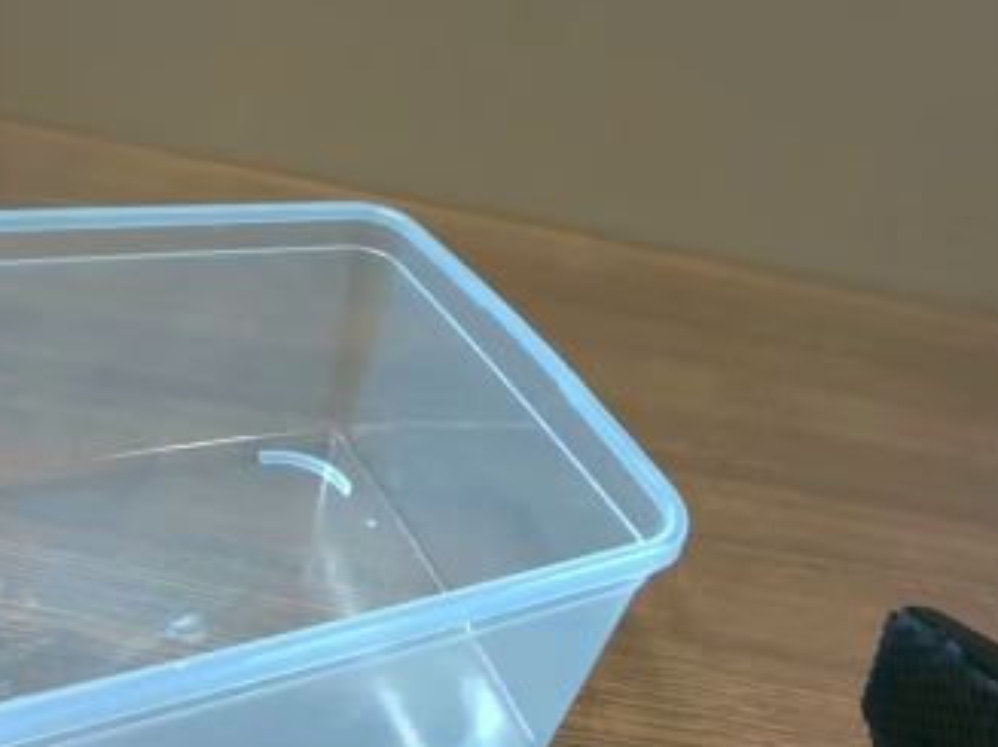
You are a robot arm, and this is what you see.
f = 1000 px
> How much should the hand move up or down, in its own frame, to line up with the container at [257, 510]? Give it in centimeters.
down 15.3
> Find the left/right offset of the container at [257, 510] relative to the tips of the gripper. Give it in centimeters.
left 5.5
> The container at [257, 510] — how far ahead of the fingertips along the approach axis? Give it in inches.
8.7
